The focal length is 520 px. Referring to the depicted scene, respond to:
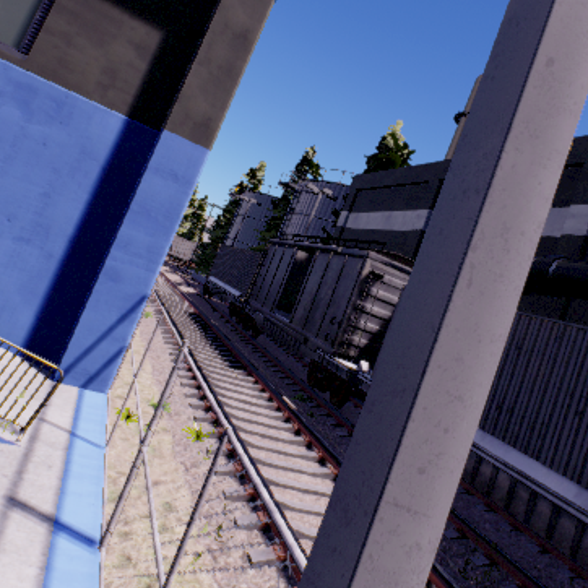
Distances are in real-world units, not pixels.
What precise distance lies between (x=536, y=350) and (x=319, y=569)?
9251 mm

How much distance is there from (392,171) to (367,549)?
2792 centimetres

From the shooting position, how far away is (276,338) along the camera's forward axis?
21.0m

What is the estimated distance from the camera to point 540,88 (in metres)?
1.02

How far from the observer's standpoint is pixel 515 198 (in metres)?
1.04

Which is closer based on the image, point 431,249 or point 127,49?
point 431,249

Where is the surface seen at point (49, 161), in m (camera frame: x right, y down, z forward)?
(-4.46, -2.51, 10.03)

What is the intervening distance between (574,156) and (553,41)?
17.4 metres

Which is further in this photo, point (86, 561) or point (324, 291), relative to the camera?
point (324, 291)

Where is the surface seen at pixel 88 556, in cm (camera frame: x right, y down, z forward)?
(-192, 247, 555)

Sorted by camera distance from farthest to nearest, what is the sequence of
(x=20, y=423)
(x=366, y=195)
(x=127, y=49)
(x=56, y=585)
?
(x=366, y=195) > (x=127, y=49) > (x=20, y=423) > (x=56, y=585)

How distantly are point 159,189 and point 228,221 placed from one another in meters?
62.1

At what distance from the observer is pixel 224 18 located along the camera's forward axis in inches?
397

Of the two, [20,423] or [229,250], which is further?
[229,250]

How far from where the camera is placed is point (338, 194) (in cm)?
4021

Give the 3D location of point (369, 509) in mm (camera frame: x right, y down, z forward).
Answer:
(152, 409, 1041)

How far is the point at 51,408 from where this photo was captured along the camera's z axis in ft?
29.1

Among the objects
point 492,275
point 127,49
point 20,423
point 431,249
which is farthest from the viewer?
point 127,49

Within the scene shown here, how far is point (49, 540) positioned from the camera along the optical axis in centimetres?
561

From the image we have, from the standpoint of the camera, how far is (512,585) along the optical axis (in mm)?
7922

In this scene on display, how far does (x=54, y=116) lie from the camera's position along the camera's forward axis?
391 inches

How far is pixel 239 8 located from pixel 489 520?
38.0 ft

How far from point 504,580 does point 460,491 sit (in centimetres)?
400
